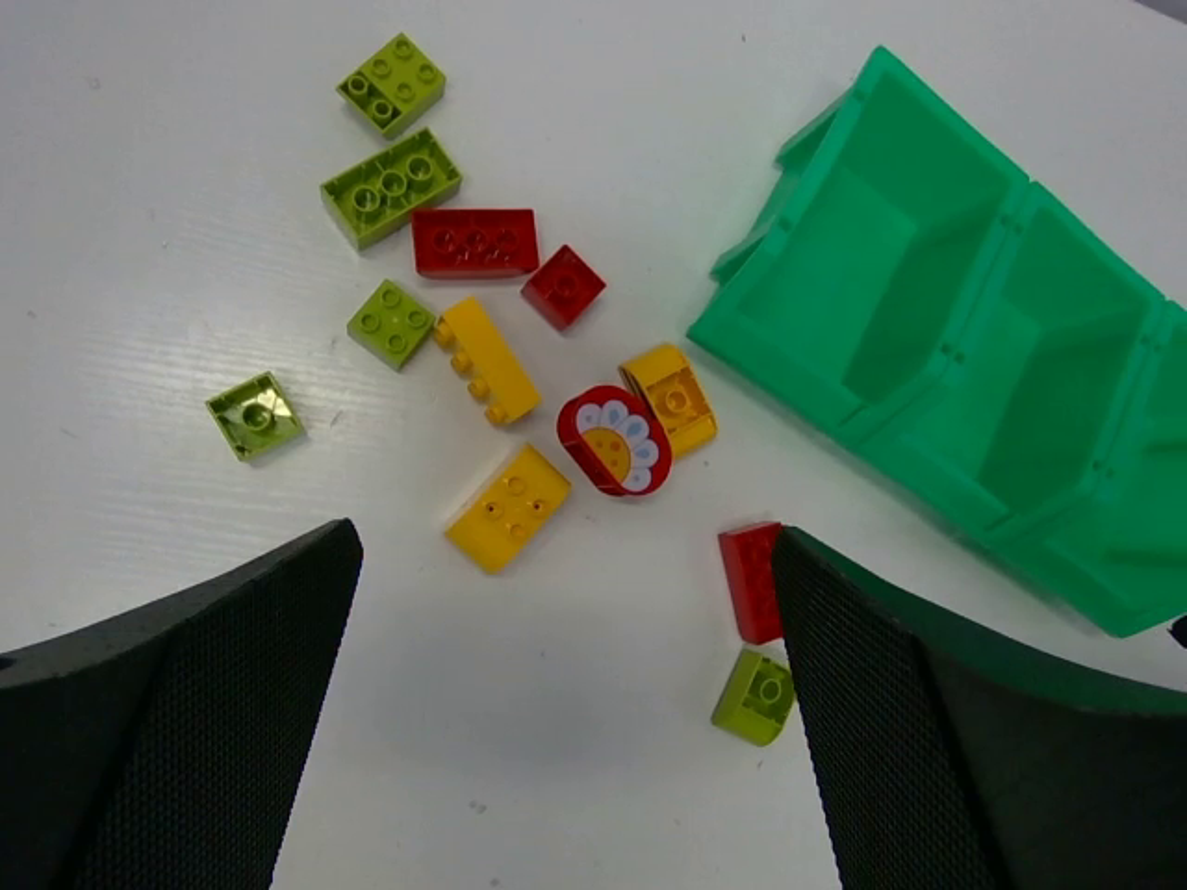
(1) gripper aperture needed for the yellow brick at (x=525, y=492)?
Solution: 1.3 inches
(2) What's the overall length of the yellow brick at (x=525, y=492)?
Solution: 2.3 inches
